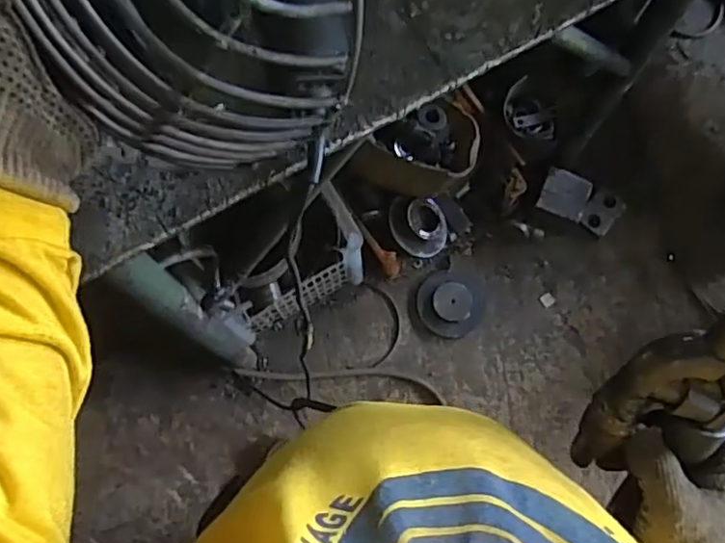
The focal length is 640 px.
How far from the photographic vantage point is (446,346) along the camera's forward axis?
135.1cm

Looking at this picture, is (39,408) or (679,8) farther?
(679,8)

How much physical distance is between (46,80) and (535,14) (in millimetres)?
374

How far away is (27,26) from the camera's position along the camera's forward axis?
326 mm

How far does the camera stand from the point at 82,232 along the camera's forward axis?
476 mm

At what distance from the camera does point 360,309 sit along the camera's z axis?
1.360 metres

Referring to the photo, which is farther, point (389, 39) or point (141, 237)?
point (389, 39)

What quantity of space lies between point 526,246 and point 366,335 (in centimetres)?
39.9

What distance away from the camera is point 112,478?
1.276 meters

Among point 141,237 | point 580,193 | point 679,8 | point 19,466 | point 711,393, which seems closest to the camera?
point 19,466

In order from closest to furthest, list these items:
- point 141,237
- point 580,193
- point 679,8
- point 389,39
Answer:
point 141,237 → point 389,39 → point 679,8 → point 580,193

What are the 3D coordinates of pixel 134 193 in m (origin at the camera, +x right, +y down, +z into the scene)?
(-0.166, -0.056, 0.486)

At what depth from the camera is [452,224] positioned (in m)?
1.359

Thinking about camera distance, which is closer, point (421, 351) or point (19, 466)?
point (19, 466)

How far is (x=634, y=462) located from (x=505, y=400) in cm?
95.2

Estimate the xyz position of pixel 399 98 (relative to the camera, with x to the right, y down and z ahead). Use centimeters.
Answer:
(3.1, -13.4, 50.8)

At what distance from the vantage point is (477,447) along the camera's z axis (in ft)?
1.112

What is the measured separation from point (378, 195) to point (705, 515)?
37.82 inches

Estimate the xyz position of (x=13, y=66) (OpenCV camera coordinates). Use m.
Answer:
(-0.161, -0.094, 0.316)

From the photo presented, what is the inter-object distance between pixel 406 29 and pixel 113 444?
3.552ft

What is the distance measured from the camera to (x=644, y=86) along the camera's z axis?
1.435 m

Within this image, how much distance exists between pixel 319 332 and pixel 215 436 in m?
0.303

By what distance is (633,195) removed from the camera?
1.420 meters
